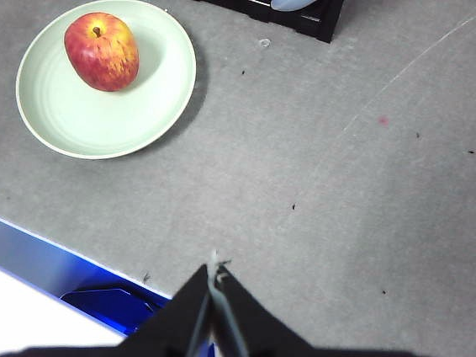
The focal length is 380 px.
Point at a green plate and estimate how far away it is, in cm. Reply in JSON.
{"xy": [84, 122], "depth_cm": 42.1}
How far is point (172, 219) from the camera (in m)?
0.39
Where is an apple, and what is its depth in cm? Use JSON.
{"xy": [101, 48], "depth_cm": 37.0}
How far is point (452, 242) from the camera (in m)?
0.36
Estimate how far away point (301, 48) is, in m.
0.43
